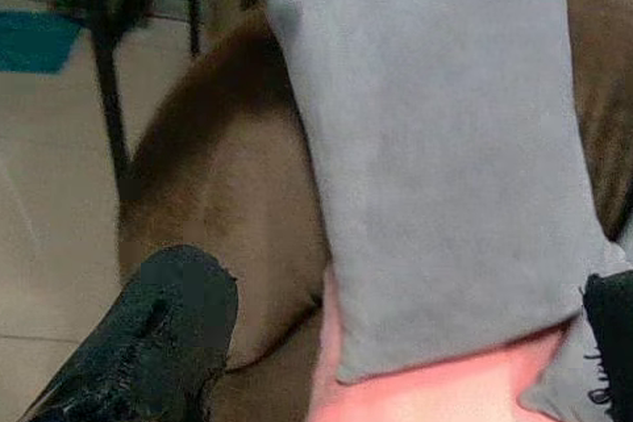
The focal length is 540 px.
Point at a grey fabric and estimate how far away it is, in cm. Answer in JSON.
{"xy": [423, 34], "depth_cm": 42.0}
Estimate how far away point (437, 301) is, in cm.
47.3
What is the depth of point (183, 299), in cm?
8.2
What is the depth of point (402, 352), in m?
0.471
